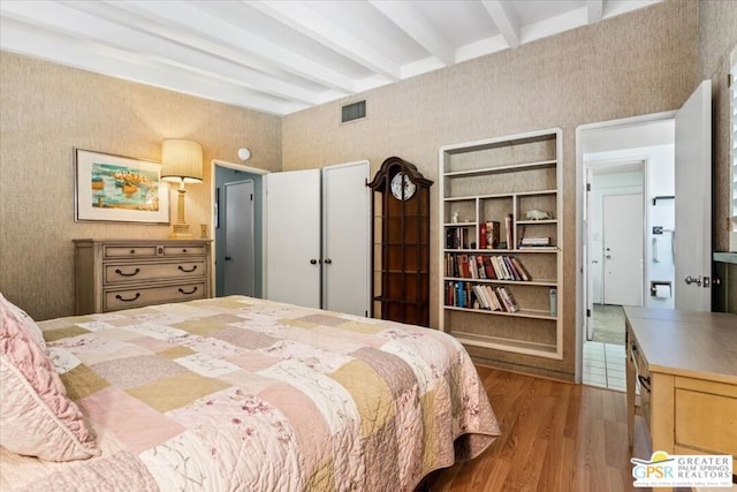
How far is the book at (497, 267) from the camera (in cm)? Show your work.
Edge pixels: (495, 256), (500, 279)
Physical span ≈ 20.8 cm
Span in the image = √((500 − 495)² + (279 − 256)²) = 24 px
Focal length ≈ 370 px
Depth = focal length × physical span / span in the image = 370 × 20.8 / 24 = 320.7 cm
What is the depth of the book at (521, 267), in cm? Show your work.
Edge pixels: (512, 257), (530, 281)
Physical span ≈ 25.5 cm
Span in the image = √((530 − 512)² + (281 − 257)²) = 30 px
Depth = focal length × physical span / span in the image = 370 × 25.5 / 30 = 314.5 cm
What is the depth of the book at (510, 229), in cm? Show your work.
Edge pixels: (509, 213), (510, 249)
Physical span ≈ 30.4 cm
Span in the image = √((510 − 509)² + (249 − 213)²) = 36 px
Depth = focal length × physical span / span in the image = 370 × 30.4 / 36 = 312.4 cm
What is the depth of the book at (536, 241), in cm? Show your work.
Edge pixels: (519, 241), (551, 241)
Physical span ≈ 26.3 cm
Span in the image = 551 − 519 = 32 px
Depth = focal length × physical span / span in the image = 370 × 26.3 / 32 = 304.1 cm
